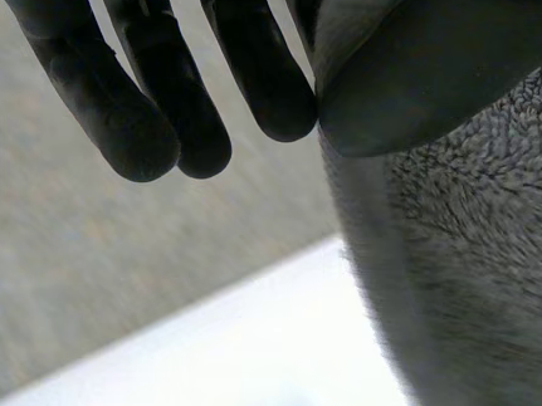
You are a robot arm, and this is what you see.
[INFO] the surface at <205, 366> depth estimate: 531 mm.
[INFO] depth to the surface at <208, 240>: 668 mm.
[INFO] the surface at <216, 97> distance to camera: 634 mm.
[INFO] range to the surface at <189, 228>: 659 mm.
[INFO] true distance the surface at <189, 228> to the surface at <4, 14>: 333 mm.
